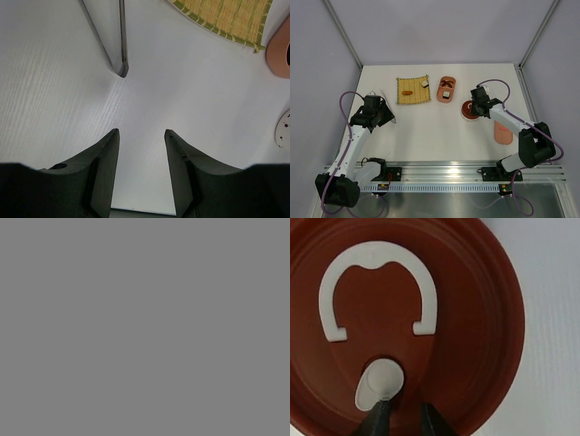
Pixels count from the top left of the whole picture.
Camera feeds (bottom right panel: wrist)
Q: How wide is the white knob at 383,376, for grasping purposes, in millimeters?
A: 15 mm
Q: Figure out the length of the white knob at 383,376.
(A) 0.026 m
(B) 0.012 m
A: (A) 0.026 m
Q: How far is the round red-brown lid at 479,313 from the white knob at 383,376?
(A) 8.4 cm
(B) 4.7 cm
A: (B) 4.7 cm
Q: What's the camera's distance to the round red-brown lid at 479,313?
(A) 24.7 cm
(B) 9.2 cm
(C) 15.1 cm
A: (C) 15.1 cm
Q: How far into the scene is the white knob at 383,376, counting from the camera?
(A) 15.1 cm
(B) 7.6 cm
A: (A) 15.1 cm
